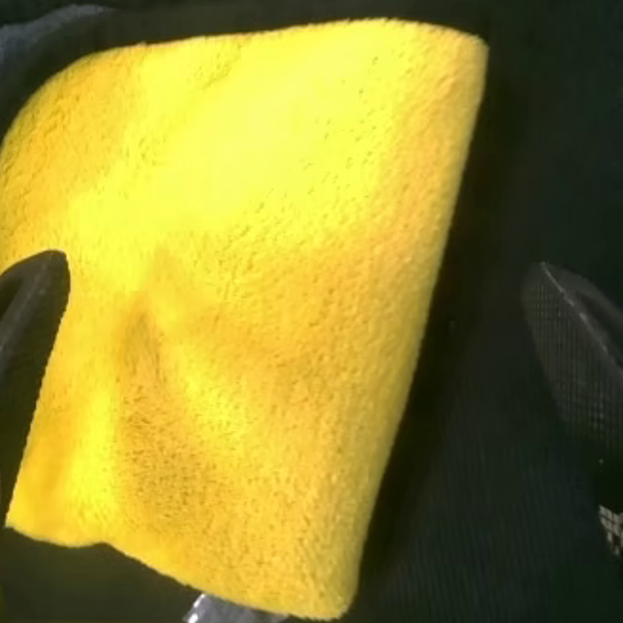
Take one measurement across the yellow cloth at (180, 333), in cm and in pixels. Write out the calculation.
True size ≈ 12.5 cm
Edge pixels: (124, 551), (260, 33)
Size in the image = √((260 - 124)² + (551 - 33)²) = 536 px
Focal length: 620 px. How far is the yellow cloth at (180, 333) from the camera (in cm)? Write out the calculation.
Distance = focal length × true size / size in the image = 620 × 12.5 / 536 = 14.5 cm
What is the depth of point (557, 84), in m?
0.16
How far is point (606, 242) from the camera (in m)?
0.15
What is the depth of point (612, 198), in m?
0.15
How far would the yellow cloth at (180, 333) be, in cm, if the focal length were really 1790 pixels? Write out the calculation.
Distance = focal length × true size / size in the image = 1790 × 12.5 / 536 = 41.7 cm
